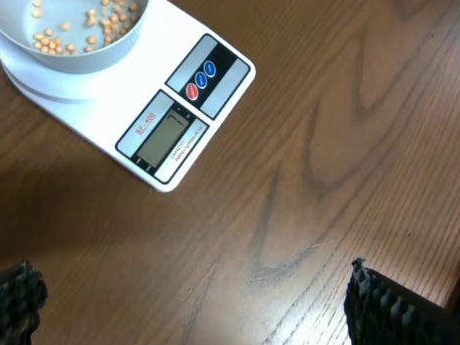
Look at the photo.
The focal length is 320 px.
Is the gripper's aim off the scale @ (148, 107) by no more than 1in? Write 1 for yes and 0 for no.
0
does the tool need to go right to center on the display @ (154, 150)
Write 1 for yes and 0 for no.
0
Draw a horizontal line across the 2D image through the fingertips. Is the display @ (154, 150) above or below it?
above
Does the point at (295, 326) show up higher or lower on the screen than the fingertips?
lower
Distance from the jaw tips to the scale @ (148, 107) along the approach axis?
20.5cm
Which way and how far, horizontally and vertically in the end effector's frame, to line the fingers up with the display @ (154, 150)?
left: 3.8cm, down: 3.2cm
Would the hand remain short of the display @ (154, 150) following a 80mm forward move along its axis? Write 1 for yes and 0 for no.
1
